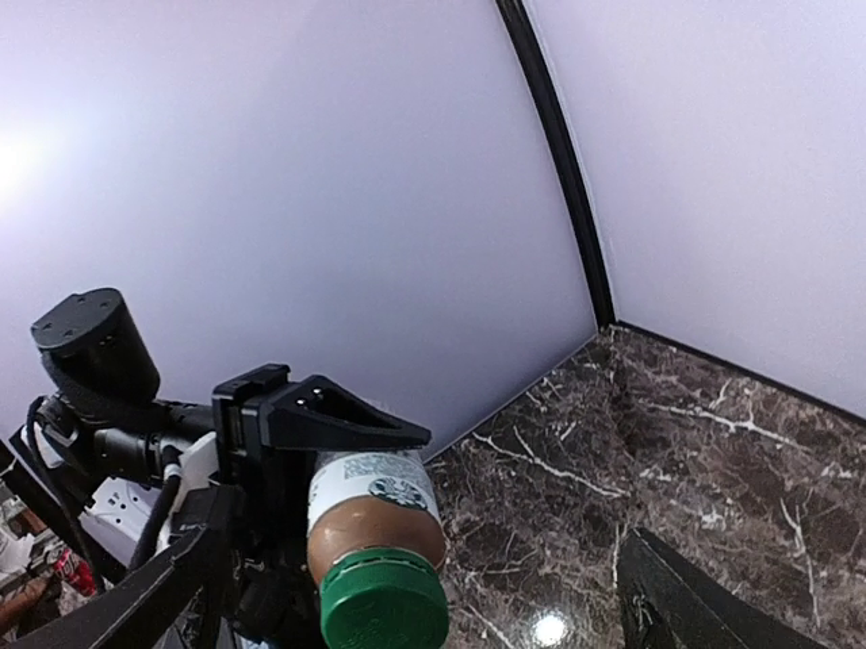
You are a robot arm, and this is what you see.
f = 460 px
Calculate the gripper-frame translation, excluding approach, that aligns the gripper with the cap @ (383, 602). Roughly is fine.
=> 11 millimeters left; 37 millimeters down
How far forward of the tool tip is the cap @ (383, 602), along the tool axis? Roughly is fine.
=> about 10 millimeters
